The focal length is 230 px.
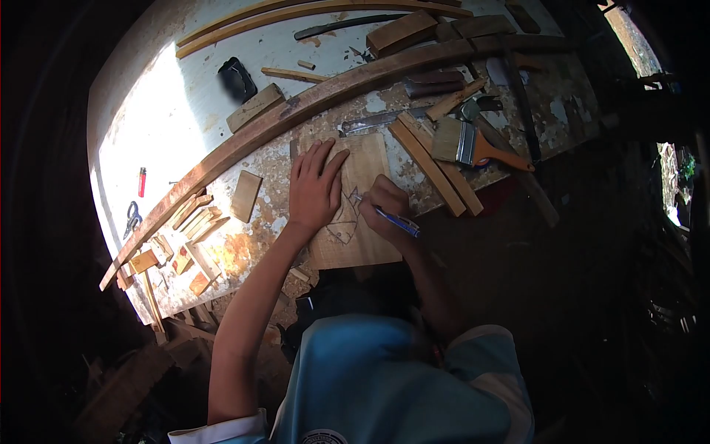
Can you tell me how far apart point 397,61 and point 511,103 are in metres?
0.25

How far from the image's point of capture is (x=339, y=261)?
0.40 m

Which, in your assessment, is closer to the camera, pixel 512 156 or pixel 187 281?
pixel 512 156

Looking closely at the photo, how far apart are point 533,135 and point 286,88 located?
0.50 meters

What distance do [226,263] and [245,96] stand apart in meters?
0.36

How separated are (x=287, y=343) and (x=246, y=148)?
38.2cm

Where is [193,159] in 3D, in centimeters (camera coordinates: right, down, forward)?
(-36.9, -15.5, 39.1)

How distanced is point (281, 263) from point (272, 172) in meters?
0.19

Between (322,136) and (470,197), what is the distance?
271 mm

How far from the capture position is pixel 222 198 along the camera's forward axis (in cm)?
41.1

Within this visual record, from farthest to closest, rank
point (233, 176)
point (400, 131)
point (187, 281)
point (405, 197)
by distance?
point (187, 281) → point (233, 176) → point (400, 131) → point (405, 197)

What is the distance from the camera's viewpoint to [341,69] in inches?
13.43

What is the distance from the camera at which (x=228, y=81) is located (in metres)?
0.35

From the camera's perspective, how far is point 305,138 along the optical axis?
35.3 centimetres

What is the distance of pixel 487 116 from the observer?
34.5 centimetres

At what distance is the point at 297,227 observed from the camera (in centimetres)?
34.0

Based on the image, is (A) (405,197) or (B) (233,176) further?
(B) (233,176)

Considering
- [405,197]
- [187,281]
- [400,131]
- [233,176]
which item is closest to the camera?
[405,197]

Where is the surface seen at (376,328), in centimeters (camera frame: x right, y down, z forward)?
(2.8, 16.0, 34.5)

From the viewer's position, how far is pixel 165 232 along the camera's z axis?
0.45m

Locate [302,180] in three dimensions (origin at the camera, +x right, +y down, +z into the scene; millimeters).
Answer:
(-89, -76, 342)

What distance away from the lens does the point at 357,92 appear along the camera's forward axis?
1.098 feet
